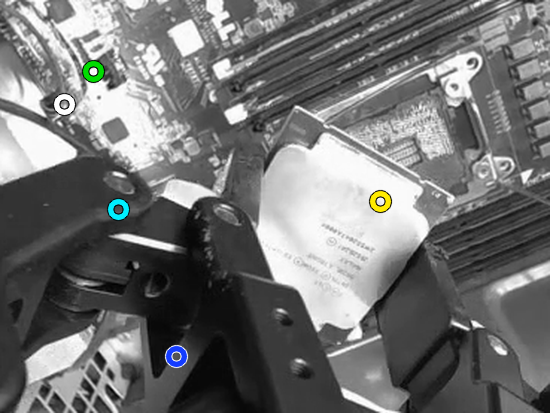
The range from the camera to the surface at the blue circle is 0.099 m.
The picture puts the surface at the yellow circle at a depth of 0.141 m.
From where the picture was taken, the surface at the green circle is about 0.289 m away.
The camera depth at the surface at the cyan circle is 0.099 m.
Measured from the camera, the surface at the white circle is 0.278 m away.
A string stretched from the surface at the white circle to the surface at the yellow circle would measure 0.189 m.
